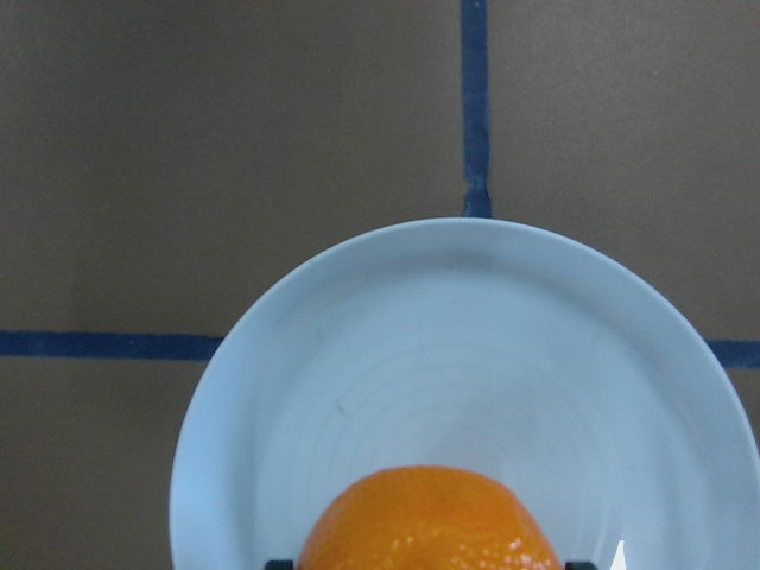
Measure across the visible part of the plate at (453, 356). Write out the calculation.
Real size: about 18.0 cm
Edge pixels: (195, 394), (735, 394)
Size in pixels = 735 - 195 = 540 px
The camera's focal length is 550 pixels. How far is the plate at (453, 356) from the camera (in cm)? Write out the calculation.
Distance from the camera = focal length * real size / size in pixels = 550 * 18.0 / 540 = 18.3 cm
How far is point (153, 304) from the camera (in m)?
0.211
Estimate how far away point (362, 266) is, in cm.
18.9
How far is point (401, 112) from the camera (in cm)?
21.0
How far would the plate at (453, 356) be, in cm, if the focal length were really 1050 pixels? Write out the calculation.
Distance from the camera = focal length * real size / size in pixels = 1050 * 18.0 / 540 = 35.0 cm
